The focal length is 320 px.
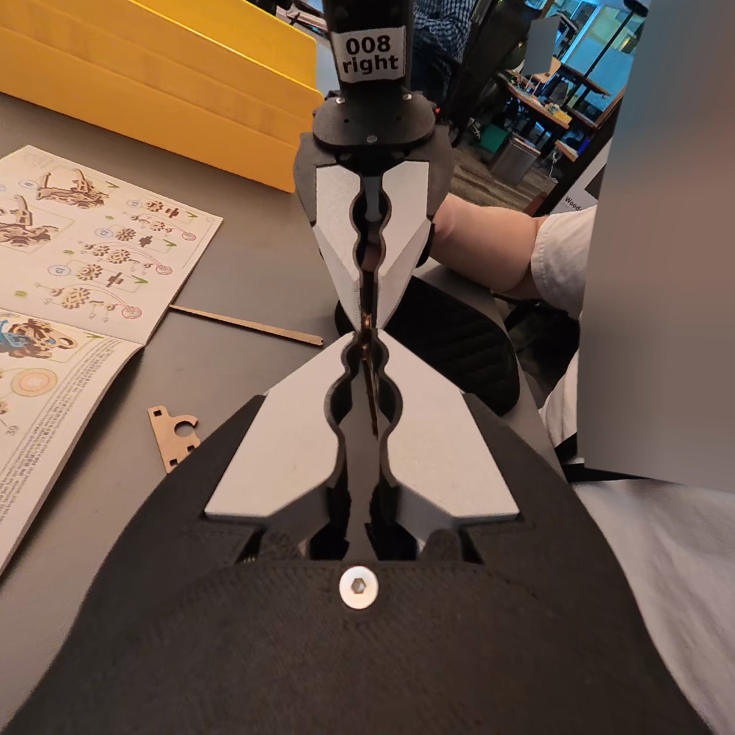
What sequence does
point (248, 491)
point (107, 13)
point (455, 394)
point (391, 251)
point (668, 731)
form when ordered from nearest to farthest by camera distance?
1. point (668, 731)
2. point (248, 491)
3. point (455, 394)
4. point (391, 251)
5. point (107, 13)

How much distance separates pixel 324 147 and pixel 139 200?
6.91 inches

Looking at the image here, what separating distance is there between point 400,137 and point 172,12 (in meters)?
0.413

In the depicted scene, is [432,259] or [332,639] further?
[432,259]

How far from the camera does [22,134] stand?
0.823 feet

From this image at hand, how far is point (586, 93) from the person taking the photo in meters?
4.362

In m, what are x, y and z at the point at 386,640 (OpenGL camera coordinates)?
(0.003, -0.038, -0.045)

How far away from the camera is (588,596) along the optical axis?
0.053m

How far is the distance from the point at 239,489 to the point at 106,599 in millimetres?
25

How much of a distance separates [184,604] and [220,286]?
0.767ft

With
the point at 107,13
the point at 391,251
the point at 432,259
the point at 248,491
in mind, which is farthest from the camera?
the point at 432,259

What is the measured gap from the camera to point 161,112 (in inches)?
11.27

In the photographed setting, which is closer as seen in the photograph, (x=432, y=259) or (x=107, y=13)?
(x=107, y=13)

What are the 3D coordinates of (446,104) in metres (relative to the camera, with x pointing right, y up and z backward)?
(0.402, 1.327, -1.606)

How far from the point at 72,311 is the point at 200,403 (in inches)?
3.52

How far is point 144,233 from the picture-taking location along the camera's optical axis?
0.244 metres

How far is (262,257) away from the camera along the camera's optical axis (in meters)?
0.282

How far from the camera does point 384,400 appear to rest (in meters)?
0.105

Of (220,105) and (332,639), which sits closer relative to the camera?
(332,639)

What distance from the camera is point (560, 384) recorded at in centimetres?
34.4

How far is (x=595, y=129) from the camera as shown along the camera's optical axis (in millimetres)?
3986

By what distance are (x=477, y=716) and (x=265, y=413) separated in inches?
2.80

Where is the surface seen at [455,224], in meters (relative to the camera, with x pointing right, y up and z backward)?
(0.093, 0.151, -0.337)
